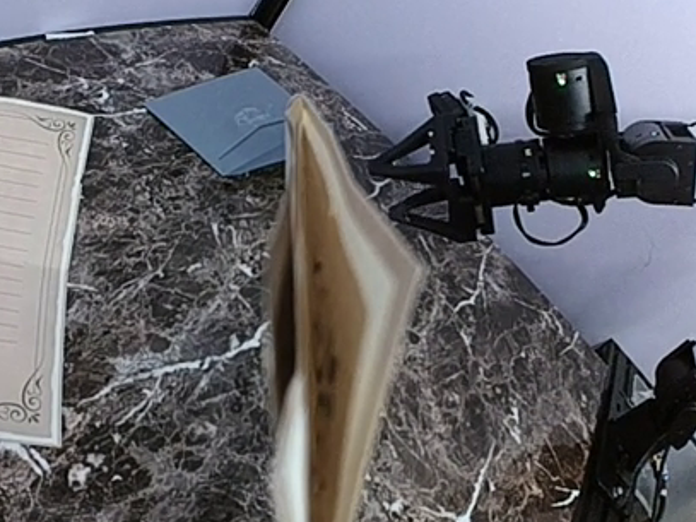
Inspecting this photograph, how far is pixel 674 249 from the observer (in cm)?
72.7

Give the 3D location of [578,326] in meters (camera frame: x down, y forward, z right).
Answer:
(0.093, 0.834, 0.348)

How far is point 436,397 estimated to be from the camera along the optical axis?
0.502 metres

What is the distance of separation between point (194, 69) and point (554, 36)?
0.463m

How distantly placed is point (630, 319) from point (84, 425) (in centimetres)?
74.7

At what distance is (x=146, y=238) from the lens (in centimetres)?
42.6

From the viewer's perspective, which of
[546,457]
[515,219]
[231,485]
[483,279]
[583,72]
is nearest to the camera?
[231,485]

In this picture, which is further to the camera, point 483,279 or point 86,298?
point 483,279

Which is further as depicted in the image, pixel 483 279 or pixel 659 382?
pixel 483 279

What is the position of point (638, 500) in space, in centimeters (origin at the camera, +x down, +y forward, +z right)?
(26.9, 58.6, 34.3)

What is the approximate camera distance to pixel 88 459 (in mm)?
294

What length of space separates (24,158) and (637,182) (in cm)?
47.4

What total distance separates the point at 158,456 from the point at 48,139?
0.237 meters

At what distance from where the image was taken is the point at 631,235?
0.752 m

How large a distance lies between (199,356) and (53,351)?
0.101 metres

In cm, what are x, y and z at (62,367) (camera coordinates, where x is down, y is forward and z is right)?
(6.3, 32.0, -17.1)

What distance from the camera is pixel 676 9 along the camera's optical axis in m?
0.621

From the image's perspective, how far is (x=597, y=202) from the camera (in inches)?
19.28

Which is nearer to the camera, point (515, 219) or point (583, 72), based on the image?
point (583, 72)

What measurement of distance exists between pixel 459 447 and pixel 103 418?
11.68 inches

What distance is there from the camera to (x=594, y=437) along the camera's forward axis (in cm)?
62.1

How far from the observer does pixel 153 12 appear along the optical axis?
677mm

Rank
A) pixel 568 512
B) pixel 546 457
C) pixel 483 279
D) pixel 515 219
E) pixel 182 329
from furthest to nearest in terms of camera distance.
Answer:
pixel 515 219 > pixel 483 279 > pixel 546 457 > pixel 568 512 > pixel 182 329
